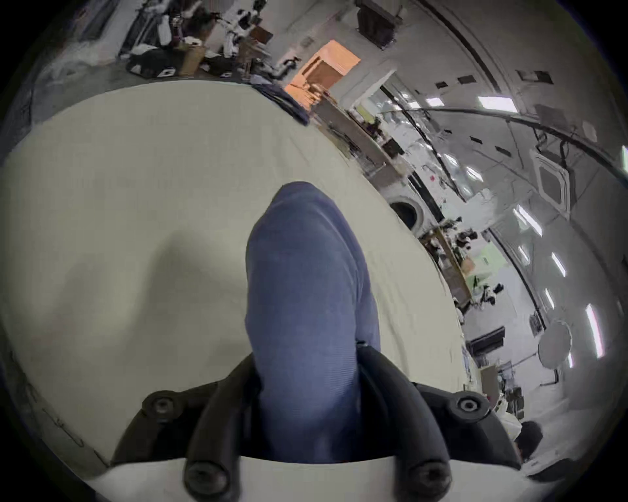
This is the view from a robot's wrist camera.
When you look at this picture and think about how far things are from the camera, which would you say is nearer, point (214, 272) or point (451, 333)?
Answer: point (214, 272)
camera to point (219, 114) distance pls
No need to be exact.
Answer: 28 centimetres
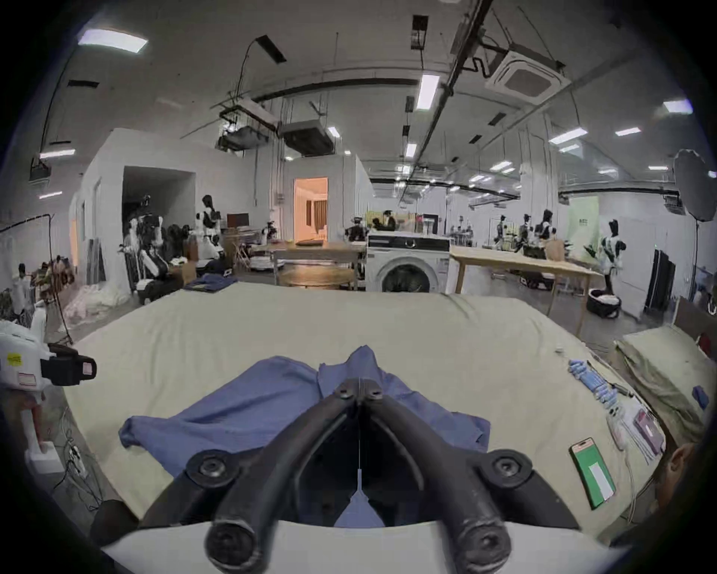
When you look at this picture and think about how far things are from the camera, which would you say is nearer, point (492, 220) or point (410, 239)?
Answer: point (410, 239)
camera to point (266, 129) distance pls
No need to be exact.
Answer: 464 centimetres
